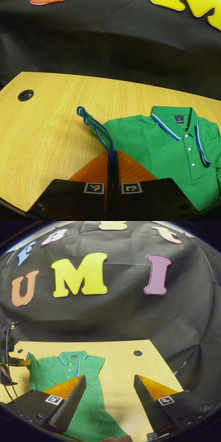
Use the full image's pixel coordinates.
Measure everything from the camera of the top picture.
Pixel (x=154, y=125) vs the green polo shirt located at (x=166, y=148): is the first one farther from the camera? Yes.
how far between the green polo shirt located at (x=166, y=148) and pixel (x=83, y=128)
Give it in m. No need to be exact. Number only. 0.18
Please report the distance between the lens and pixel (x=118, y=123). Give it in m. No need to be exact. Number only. 0.21
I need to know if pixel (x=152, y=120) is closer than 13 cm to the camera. No.
